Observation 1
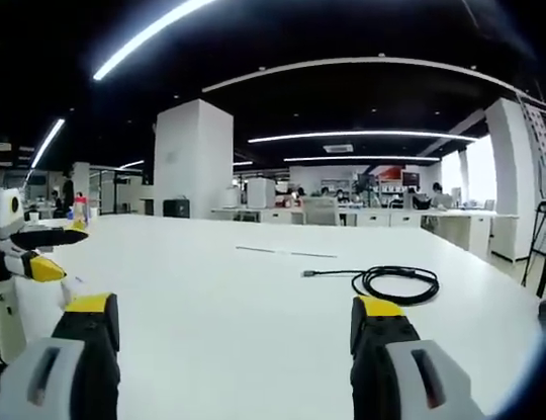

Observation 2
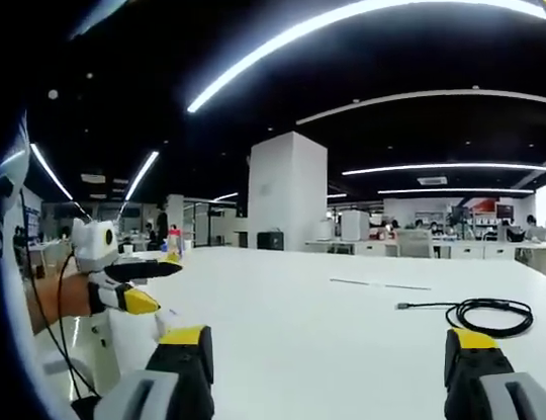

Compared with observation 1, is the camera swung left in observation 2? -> Yes.
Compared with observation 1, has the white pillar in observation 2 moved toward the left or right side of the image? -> Right.
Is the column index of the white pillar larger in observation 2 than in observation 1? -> Yes.
